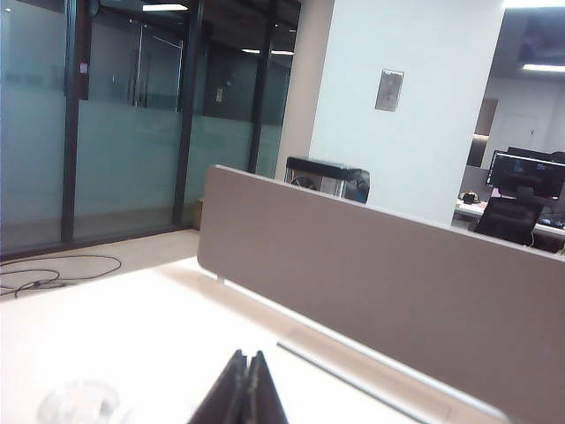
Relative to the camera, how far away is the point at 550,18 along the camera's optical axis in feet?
14.013

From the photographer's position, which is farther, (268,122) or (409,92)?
(268,122)

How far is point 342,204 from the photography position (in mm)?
915

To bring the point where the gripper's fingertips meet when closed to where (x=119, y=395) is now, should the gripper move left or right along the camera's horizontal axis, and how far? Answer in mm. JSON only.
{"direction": "left", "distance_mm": 217}

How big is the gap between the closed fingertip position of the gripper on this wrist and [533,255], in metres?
0.759

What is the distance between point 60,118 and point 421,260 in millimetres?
2784

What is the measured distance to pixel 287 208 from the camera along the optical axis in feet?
3.313

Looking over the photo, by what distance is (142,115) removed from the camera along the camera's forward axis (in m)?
3.245

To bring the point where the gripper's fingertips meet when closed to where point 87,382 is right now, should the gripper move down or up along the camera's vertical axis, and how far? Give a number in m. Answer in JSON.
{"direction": "down", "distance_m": 0.198}

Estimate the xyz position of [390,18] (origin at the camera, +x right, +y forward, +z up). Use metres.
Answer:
(0.535, 2.096, 0.996)

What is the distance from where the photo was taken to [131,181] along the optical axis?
3306 mm

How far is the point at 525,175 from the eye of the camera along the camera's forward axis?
2695mm

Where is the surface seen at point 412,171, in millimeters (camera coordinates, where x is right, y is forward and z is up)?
(683, 2195, 213)

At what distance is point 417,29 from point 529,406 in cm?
186.7

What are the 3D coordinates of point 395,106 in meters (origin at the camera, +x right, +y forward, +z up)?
(0.582, 2.161, 0.560)

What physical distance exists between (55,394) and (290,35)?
159.45 inches

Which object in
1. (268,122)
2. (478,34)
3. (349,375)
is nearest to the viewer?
(349,375)

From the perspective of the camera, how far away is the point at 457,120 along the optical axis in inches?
82.63

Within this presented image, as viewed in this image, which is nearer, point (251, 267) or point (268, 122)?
point (251, 267)

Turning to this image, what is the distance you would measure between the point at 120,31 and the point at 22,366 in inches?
111.32

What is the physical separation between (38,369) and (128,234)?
2.759 metres

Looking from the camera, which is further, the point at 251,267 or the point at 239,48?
the point at 239,48

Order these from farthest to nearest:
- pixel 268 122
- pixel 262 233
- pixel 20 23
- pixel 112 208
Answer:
1. pixel 268 122
2. pixel 112 208
3. pixel 20 23
4. pixel 262 233

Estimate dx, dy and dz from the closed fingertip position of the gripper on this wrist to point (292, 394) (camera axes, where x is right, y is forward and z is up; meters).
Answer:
(0.019, 0.665, -0.309)

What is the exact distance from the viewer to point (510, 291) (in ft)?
2.417

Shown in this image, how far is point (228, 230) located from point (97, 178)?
7.699 feet

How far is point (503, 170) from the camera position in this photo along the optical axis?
2.767 m
